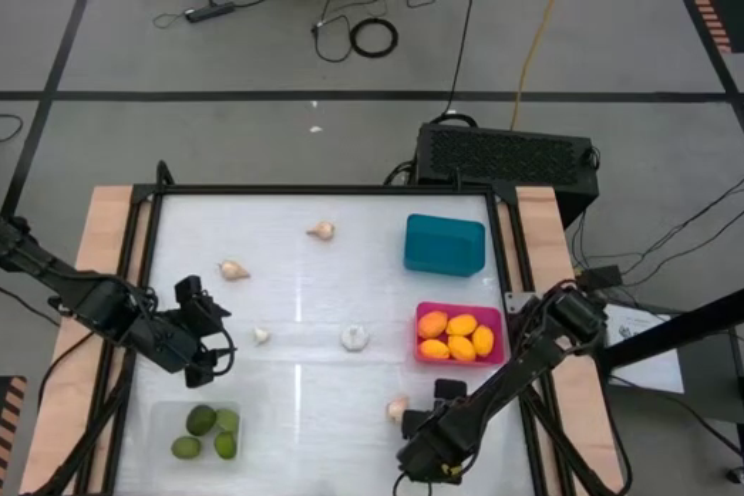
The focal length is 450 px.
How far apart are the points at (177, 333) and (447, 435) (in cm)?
42.7
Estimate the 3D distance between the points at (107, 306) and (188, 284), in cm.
16.0
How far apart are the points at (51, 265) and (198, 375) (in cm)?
26.4
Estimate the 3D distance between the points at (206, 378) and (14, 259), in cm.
32.2
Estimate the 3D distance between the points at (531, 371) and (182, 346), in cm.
48.6
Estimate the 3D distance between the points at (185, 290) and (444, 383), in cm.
51.8
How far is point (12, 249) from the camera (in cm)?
64.2
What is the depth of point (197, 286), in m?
0.75
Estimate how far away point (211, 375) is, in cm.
70.6
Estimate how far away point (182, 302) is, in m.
0.78
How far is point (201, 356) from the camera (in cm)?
72.3
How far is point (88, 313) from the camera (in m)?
0.60
